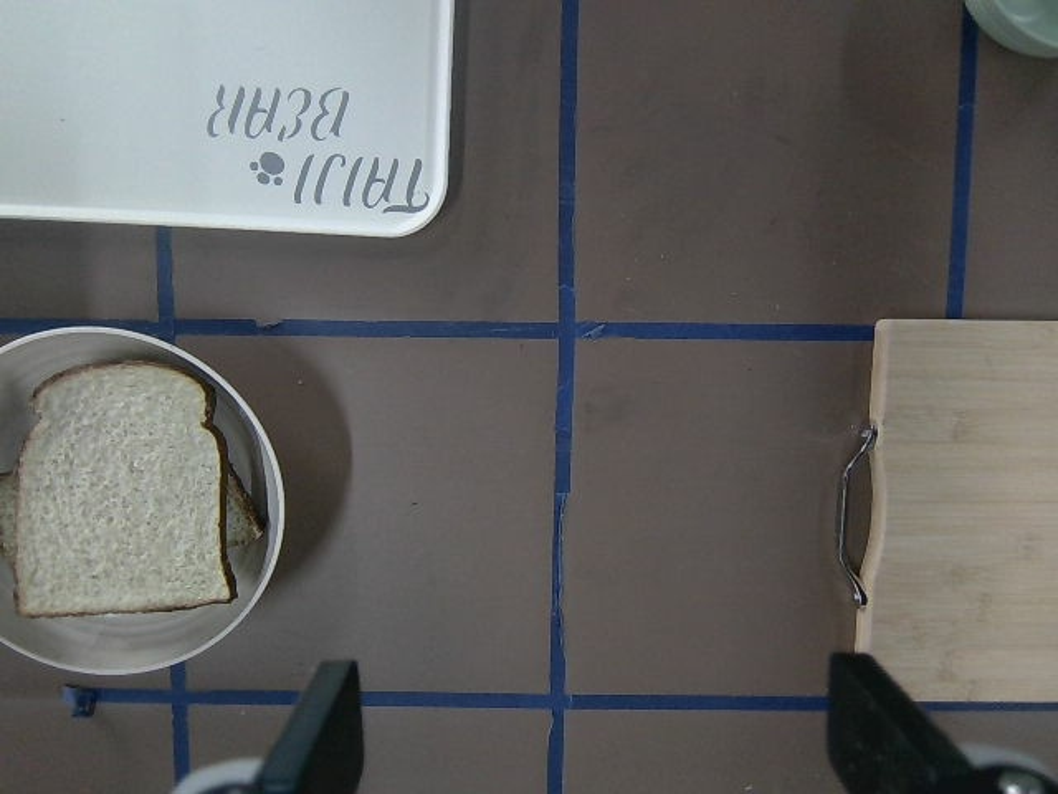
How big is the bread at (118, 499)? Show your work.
Real size ≈ 14.2 cm
Opposite edges: (110, 364), (126, 611)
Size in the image = √((126 - 110)² + (611 - 364)²) = 248 px
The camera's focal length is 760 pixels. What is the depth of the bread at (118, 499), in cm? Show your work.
Depth = focal length · real size / size in the image = 760 · 14.2 / 248 = 43.5 cm
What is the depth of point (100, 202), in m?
0.459
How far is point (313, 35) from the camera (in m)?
0.448
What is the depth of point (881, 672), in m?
0.136
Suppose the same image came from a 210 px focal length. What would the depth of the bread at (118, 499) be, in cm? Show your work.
Depth = focal length · real size / size in the image = 210 · 14.2 / 248 = 12.0 cm
